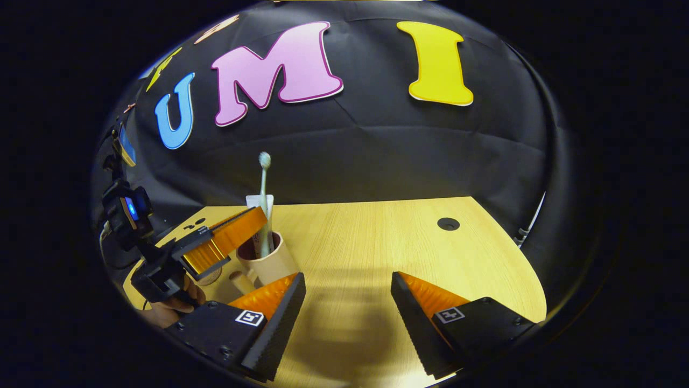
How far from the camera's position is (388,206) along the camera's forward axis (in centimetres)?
44.3

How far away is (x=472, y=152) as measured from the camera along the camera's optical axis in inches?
13.66

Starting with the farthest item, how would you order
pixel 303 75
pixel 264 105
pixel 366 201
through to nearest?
pixel 366 201
pixel 264 105
pixel 303 75

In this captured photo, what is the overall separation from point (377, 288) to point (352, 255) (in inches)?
3.59

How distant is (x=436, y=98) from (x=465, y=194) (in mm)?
314

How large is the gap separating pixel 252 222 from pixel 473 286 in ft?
1.053

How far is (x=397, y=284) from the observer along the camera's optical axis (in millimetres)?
119

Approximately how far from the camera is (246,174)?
1.559ft

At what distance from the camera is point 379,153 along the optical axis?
0.396 metres

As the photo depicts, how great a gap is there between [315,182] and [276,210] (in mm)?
169

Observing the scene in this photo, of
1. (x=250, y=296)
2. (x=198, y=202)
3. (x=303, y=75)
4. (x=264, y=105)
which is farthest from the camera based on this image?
(x=198, y=202)

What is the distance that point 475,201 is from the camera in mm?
384

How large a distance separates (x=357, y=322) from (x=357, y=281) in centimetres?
7.8

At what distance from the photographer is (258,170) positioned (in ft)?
1.506

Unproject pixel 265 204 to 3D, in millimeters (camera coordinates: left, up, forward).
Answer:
(112, -9, 227)

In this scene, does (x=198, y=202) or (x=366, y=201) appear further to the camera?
(x=198, y=202)

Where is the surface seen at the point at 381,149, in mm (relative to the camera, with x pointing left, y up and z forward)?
(-86, 134, 388)

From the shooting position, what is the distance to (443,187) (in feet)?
1.400

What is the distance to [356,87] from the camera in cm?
30.0

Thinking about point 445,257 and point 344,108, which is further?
point 344,108

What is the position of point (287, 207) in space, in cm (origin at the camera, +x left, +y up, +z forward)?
(18.1, -3.0, 52.6)

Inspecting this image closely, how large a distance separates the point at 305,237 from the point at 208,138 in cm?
45.9
